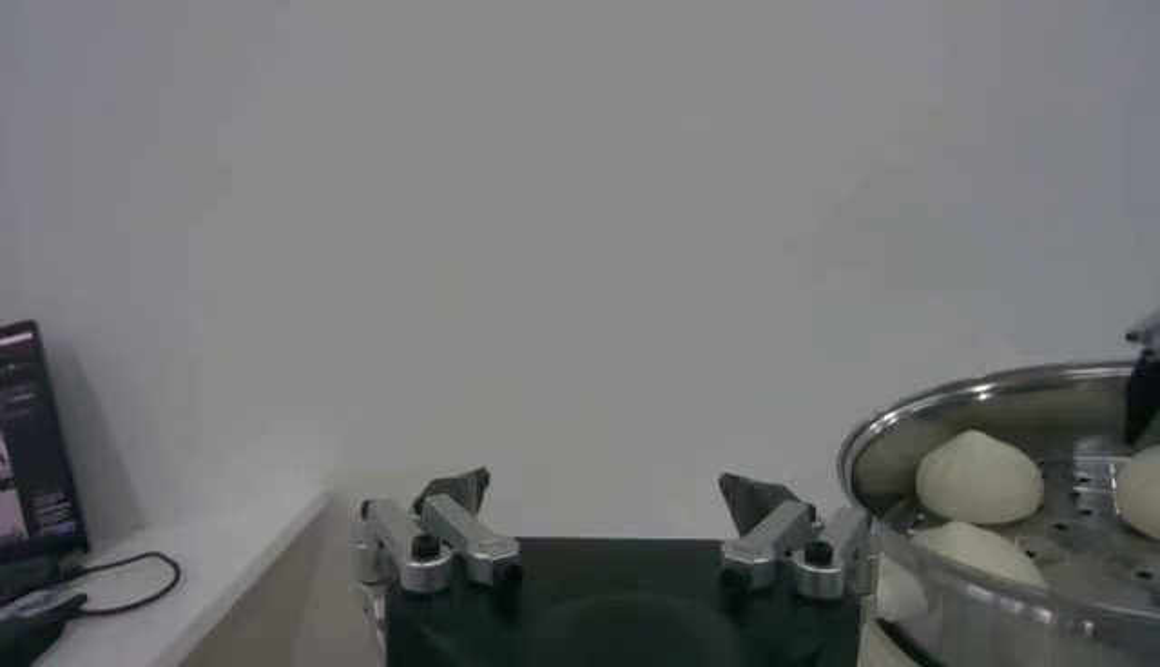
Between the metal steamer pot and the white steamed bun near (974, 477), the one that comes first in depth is the metal steamer pot.
